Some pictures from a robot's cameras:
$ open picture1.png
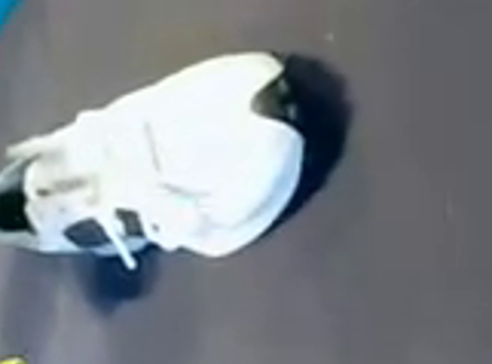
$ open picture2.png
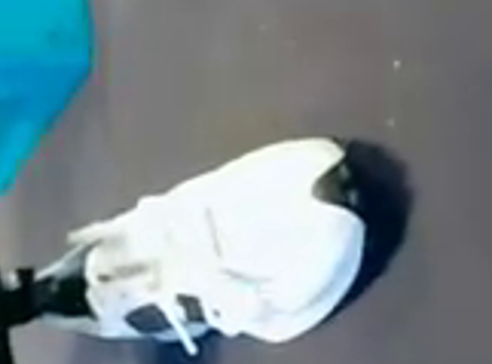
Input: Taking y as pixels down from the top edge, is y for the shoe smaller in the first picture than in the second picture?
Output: yes
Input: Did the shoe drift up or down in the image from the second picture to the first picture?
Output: up
